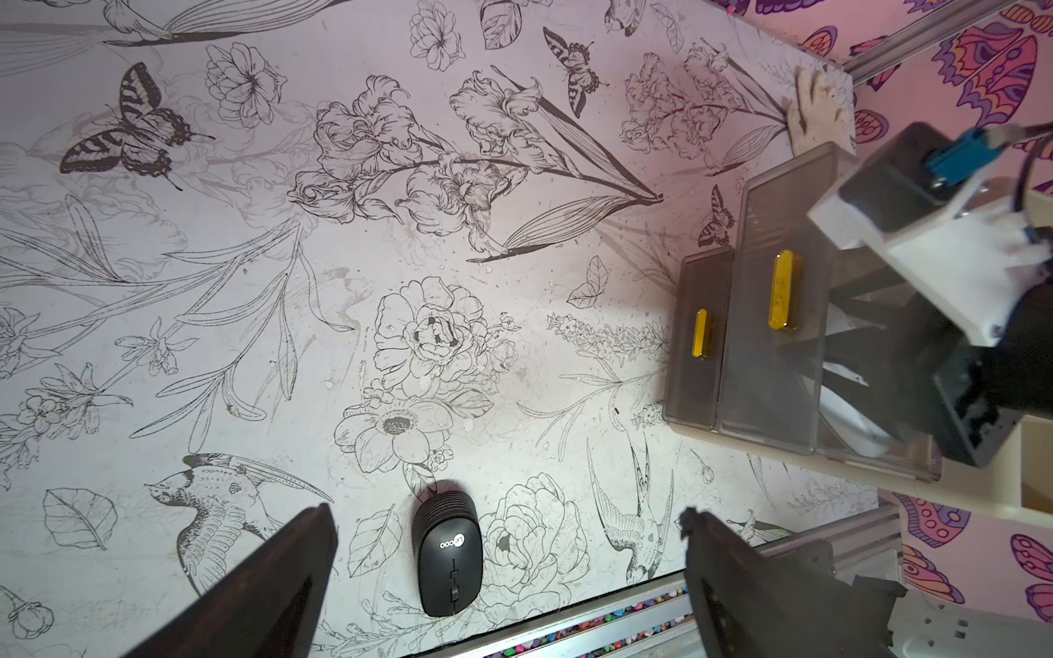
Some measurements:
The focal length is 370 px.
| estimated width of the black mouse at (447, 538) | 5.6cm |
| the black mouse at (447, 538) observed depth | 30.8cm |
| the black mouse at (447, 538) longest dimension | 9.9cm |
